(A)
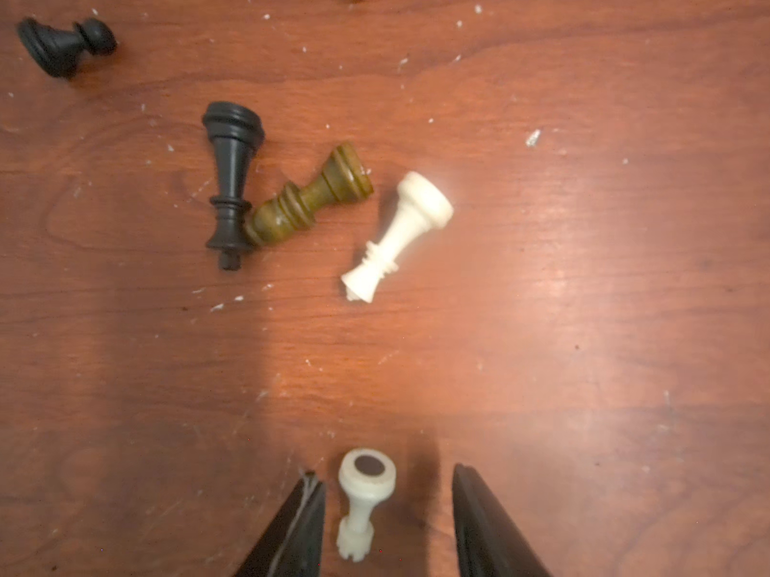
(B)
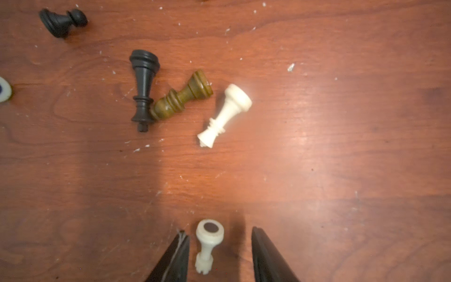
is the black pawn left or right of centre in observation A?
left
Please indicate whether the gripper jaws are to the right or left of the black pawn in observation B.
right
